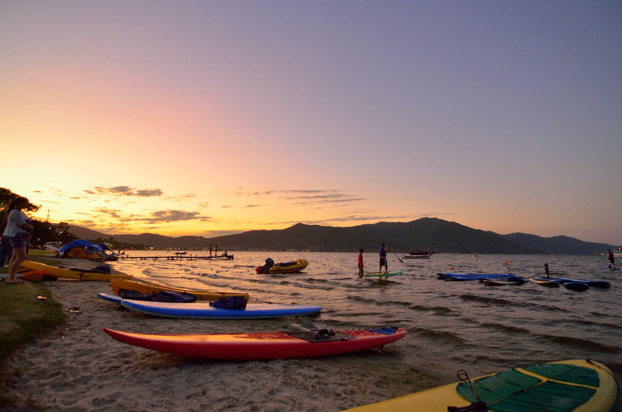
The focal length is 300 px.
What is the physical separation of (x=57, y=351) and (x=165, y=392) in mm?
2188

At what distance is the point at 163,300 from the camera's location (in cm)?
822

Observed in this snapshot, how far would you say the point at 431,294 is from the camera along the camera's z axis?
545 inches

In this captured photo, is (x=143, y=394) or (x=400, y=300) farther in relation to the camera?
(x=400, y=300)

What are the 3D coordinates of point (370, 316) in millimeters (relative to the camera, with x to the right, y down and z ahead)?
(1804, 3334, 9172)

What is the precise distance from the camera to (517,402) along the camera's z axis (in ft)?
9.55

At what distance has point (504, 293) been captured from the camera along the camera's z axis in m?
14.6

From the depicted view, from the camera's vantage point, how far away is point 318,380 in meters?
4.25

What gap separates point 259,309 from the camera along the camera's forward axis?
8.21 meters

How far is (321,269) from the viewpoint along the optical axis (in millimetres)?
33875

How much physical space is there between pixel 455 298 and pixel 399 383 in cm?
974

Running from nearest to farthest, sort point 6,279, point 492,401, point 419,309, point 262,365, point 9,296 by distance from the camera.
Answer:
point 492,401
point 262,365
point 9,296
point 6,279
point 419,309

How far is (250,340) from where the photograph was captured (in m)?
4.88

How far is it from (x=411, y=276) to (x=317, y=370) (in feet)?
68.2

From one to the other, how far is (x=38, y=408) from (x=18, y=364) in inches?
48.4

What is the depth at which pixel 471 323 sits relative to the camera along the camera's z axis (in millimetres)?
8516

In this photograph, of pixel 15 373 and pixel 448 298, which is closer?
pixel 15 373

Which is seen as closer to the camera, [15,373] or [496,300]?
[15,373]

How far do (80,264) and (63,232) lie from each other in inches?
2054

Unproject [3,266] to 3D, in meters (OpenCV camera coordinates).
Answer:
(-10.17, 1.99, 10.06)

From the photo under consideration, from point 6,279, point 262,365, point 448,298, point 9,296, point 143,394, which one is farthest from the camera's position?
point 448,298

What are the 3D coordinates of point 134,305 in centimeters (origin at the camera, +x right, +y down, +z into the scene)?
(-424, 240, 731)

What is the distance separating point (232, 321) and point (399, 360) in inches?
170
